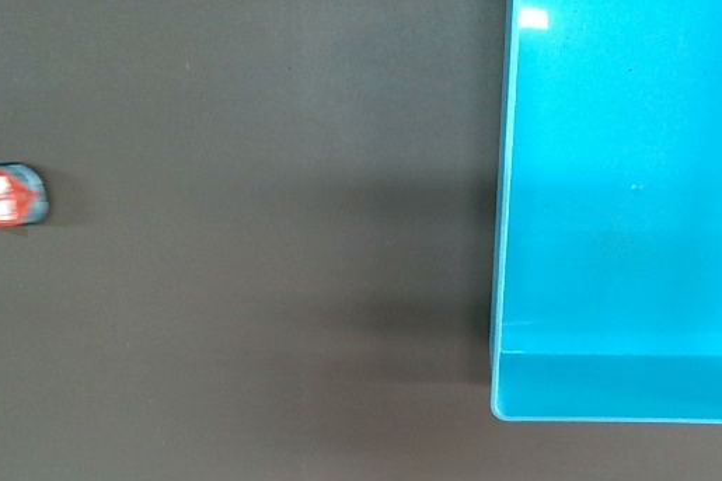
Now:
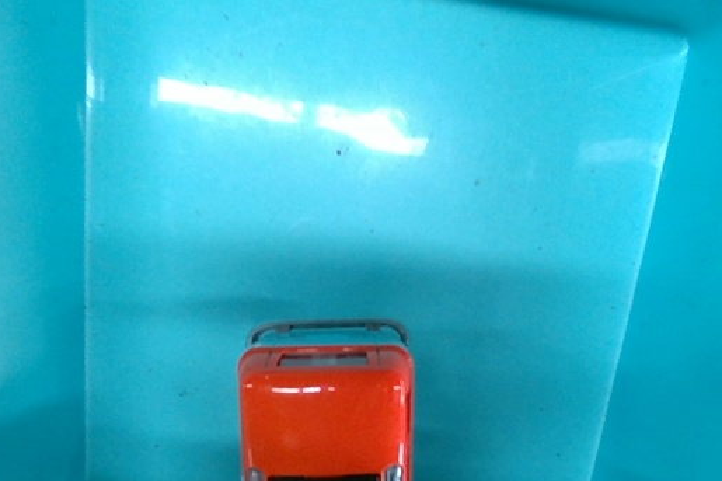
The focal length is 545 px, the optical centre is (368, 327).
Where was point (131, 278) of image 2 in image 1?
[526, 148]
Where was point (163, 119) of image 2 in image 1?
[544, 67]
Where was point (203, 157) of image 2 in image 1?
[563, 83]
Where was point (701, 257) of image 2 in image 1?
out of view
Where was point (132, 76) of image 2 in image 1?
[530, 48]
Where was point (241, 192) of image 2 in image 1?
[581, 97]
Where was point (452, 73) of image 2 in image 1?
[692, 16]
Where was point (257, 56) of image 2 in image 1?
[591, 27]
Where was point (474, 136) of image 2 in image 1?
[704, 47]
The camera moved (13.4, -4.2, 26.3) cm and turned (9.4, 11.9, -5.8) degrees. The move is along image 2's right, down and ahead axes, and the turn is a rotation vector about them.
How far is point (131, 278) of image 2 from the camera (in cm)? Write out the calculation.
Same point in image 1: (526, 148)
Lens distortion: small
Without the rotation = (526, 148) rotated by (-9.4, -11.9, 5.8) degrees = (417, 258)
Shift in x = 417 − 131 = 286 px
Pixels from centre = 417 − 368 = 49 px
Depth = (focal length × move right − pixels from centre × move ahead) ÷ shift = (545 × 13.4 − 49 × 26.3) ÷ 286 = (7303 − 1288.7) ÷ 286 = 6014.3 ÷ 286 = 21.0 cm
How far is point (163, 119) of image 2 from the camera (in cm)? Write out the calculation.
Same point in image 1: (544, 67)
Lens distortion: small
Without the rotation = (544, 67) rotated by (-9.4, -11.9, 5.8) degrees = (437, 190)
Shift in x = 437 − 163 = 274 px
Pixels from centre = 437 − 368 = 69 px
Depth = (focal length × move right − pixels from centre × move ahead) ÷ shift = (545 × 13.4 − 69 × 26.3) ÷ 274 = (7303 − 1814.7) ÷ 274 = 5488.3 ÷ 274 = 20.0 cm
